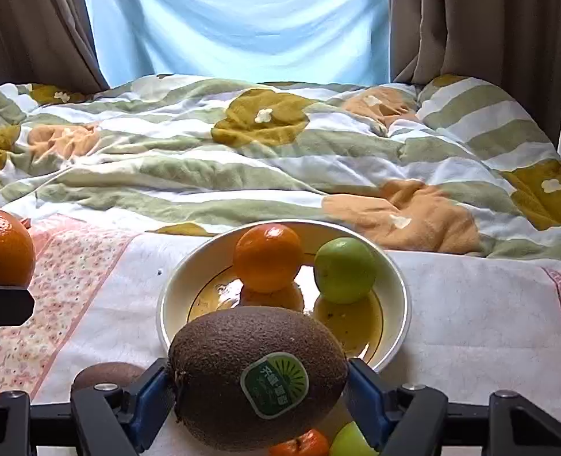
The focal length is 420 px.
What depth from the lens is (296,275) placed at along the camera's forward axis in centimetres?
35.5

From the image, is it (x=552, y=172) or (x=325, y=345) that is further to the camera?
(x=552, y=172)

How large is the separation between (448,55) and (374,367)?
1.105 meters

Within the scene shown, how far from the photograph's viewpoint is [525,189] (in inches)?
31.62

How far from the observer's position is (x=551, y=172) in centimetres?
80.7

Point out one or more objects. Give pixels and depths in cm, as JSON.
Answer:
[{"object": "brown kiwi", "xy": [257, 376], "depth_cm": 10.9}, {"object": "mandarin", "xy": [299, 455], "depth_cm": 22.9}]

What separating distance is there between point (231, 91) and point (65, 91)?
79.5 centimetres

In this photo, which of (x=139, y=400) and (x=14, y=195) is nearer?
(x=139, y=400)

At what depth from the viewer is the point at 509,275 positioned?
0.377 metres

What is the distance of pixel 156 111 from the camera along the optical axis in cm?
122.9

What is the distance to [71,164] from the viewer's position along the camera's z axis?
1007 mm

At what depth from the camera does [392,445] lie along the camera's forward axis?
0.226ft

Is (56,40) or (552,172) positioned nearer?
(552,172)

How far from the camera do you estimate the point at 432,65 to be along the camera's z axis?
1161 mm

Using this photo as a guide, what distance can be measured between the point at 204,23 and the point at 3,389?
148.3 cm

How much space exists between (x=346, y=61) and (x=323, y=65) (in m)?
0.086

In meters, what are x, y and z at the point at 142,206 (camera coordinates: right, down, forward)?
(-0.287, -0.049, 0.864)

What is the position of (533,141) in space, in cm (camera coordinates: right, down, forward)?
(61.4, -22.1, 89.9)
